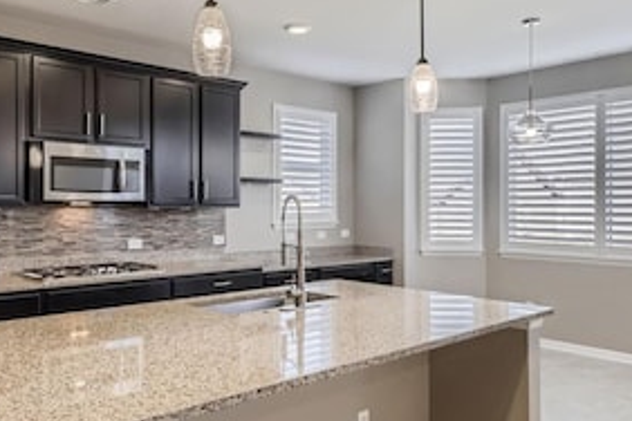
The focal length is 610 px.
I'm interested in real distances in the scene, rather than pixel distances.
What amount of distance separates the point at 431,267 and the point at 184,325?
414 cm

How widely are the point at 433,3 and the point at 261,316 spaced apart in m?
2.39

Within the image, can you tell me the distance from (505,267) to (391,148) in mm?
1560

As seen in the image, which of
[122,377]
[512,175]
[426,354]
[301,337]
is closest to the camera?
[122,377]

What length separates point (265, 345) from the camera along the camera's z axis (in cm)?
197

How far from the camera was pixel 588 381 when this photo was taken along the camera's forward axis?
4753mm

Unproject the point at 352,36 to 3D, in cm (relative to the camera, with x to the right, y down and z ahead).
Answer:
(24, -127, 456)

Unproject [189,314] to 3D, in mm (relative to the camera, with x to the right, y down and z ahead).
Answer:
(-531, 428, 2471)

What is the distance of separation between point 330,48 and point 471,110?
1.87 m

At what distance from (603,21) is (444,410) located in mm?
2893

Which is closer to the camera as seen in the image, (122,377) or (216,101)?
(122,377)

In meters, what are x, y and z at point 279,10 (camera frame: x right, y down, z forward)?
(-0.26, -1.27, 3.91)

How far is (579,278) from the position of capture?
557 centimetres

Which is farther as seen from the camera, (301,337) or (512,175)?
(512,175)

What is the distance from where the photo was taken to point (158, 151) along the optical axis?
14.4ft

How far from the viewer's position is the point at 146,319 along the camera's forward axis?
2.35m

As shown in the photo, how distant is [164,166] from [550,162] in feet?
11.3

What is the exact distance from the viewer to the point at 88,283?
142 inches

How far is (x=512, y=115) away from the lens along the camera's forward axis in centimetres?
596

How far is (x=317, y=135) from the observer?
6.05 metres

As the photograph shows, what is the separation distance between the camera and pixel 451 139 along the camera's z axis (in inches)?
240

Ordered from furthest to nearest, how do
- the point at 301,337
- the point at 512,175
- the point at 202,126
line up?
the point at 512,175 > the point at 202,126 > the point at 301,337
